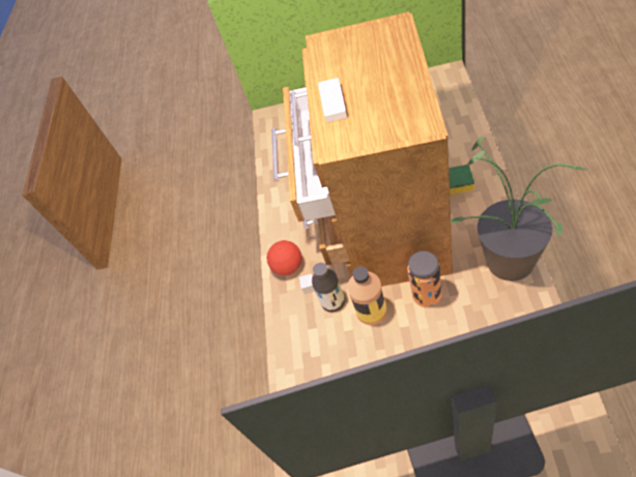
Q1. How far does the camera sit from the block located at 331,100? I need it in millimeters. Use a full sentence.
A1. The camera is separated from the block located at 331,100 by 960 mm.

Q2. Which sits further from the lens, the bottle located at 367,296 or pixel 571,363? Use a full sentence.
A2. Between the bottle located at 367,296 and pixel 571,363, the one that lies farther from the camera is the bottle located at 367,296.

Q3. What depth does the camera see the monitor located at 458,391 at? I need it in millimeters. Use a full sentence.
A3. The depth of the monitor located at 458,391 is 794 mm.

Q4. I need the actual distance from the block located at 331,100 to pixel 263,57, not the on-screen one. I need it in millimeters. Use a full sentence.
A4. The distance separating the block located at 331,100 and pixel 263,57 is roughly 679 mm.

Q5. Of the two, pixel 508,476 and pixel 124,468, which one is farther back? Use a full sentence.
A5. Comparing pixel 508,476 with pixel 124,468, the object at greater depth is pixel 124,468.

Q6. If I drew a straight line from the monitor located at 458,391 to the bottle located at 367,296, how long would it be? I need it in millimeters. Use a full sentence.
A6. Between the monitor located at 458,391 and the bottle located at 367,296, the distance is 338 mm.

